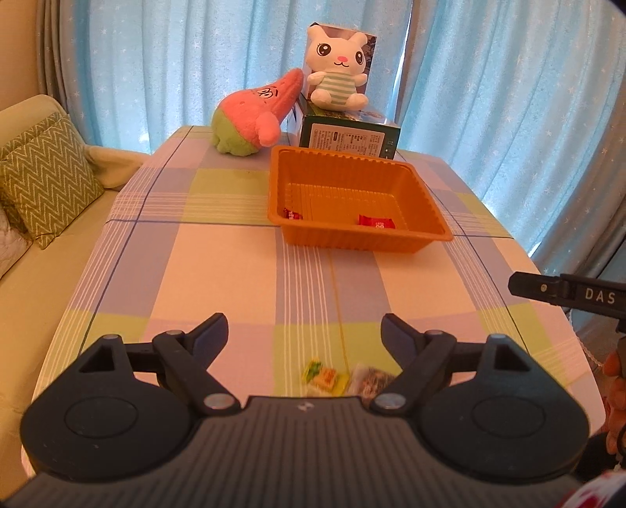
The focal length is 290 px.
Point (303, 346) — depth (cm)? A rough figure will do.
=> roughly 30 cm
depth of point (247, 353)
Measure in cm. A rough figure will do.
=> roughly 29 cm
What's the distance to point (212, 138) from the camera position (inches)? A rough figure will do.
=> roughly 24 in
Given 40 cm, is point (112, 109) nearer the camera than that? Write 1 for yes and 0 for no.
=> 0
